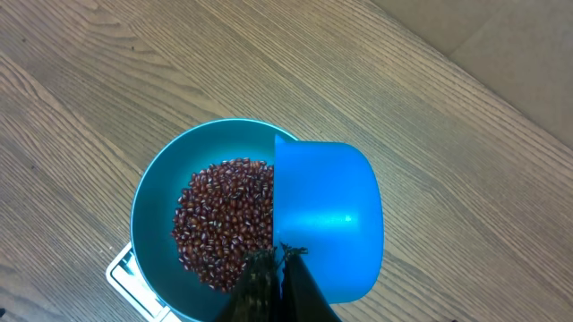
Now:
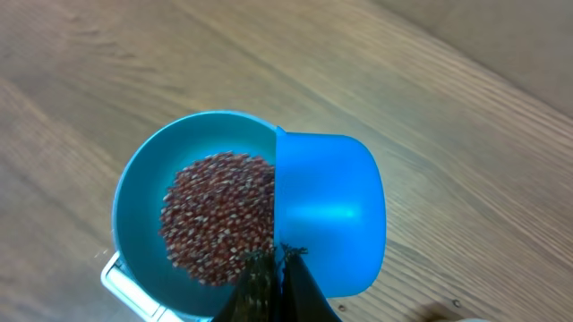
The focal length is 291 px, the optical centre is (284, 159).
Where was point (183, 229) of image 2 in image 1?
[196, 232]
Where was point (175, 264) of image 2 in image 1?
[186, 267]
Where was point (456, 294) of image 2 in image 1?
[455, 315]
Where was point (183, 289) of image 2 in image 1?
[193, 293]
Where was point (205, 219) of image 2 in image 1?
[219, 224]
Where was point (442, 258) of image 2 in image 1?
[444, 277]
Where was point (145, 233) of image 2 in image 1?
[159, 233]
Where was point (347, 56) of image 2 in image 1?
[366, 72]
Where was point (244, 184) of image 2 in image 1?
[260, 192]
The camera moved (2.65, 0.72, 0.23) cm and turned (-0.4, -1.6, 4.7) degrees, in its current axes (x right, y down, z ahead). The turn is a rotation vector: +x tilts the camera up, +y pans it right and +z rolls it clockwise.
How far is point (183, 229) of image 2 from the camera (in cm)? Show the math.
Match in image 1: (196, 232)
Lens distortion: small
Without the rotation = (196, 232) rotated by (0.4, 1.6, -4.7) degrees = (211, 236)
Parallax in x = 211 - 183 = 28 px
Pixels from centre = 211 - 284 = -73 px
Depth = (focal length × move right - pixels from centre × move ahead) / parallax = (291 × 2.65 - (-73) × 0.23) / 28 = (771.15 - (-16.79)) / 28 = 787.94 / 28 = 28.1 cm
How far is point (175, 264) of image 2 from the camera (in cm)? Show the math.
Match in image 1: (186, 267)
Lens distortion: small
Without the rotation = (186, 267) rotated by (0.4, 1.6, -4.7) degrees = (204, 271)
Parallax in x = 204 - 175 = 29 px
Pixels from centre = 204 - 284 = -80 px
Depth = (focal length × move right - pixels from centre × move ahead) / parallax = (291 × 2.65 - (-80) × 0.23) / 29 = (771.15 - (-18.4)) / 29 = 789.55 / 29 = 27.2 cm
